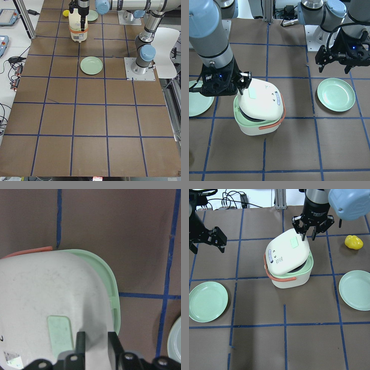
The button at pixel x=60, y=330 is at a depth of 17.1 cm.
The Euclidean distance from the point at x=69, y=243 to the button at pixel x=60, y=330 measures 25.1 cm.
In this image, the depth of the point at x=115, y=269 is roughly 38.8 cm.
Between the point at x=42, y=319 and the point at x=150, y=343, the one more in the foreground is the point at x=42, y=319.
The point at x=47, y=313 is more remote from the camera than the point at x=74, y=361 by 6.6 cm.
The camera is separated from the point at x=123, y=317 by 40.7 cm.
